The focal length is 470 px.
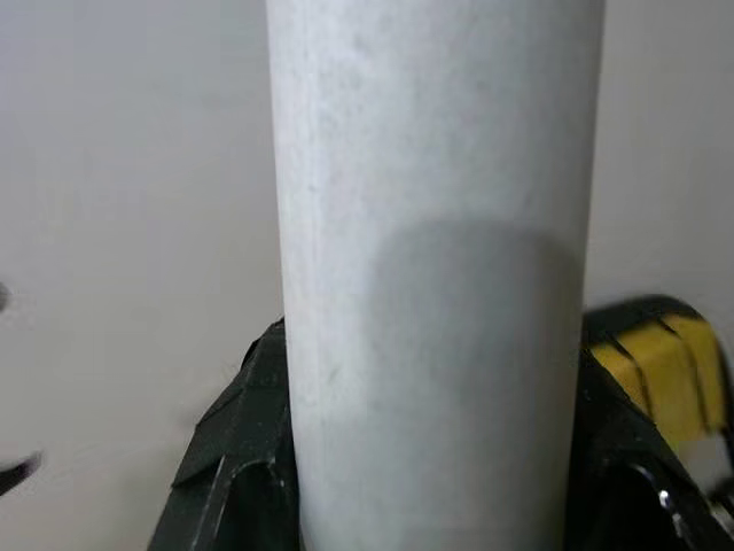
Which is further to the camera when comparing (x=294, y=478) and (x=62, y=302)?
(x=62, y=302)

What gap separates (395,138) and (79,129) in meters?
0.338

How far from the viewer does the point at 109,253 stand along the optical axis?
0.351 meters

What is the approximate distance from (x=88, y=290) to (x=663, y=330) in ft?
1.823

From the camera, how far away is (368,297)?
54mm

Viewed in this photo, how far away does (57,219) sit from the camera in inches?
12.98

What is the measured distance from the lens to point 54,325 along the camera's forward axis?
35.5cm

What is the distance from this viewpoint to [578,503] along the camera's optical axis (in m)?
0.062

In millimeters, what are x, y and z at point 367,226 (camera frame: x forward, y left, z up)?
(53, 0, 5)

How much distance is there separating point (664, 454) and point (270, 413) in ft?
0.173

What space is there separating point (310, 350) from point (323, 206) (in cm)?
1.8

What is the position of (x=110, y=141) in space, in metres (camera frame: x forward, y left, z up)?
(0.323, 0.178, 0.091)

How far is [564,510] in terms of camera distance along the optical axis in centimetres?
6.4

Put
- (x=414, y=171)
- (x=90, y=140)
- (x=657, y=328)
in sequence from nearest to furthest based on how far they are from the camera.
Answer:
(x=414, y=171) < (x=90, y=140) < (x=657, y=328)

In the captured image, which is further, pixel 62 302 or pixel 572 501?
pixel 62 302

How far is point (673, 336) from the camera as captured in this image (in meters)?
0.502

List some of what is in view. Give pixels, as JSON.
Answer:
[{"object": "leg", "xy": [435, 263]}]

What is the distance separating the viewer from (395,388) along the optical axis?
0.054m
